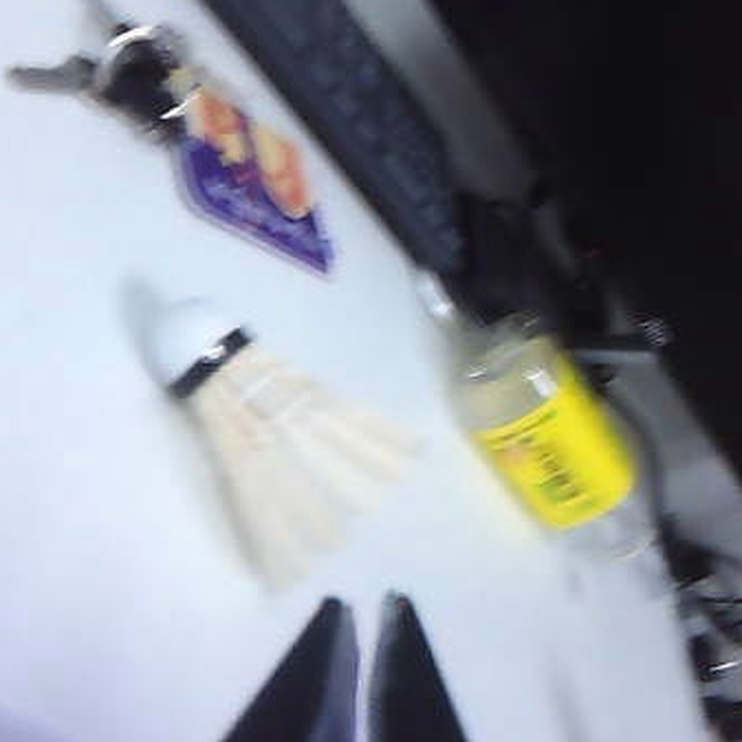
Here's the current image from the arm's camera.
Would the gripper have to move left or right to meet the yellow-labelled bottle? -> Aligning the TCP with the yellow-labelled bottle requires a shift to the right.
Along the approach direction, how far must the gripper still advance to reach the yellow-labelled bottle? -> Measured along the approach axis, the fingertips are short of the yellow-labelled bottle by 324 millimetres.
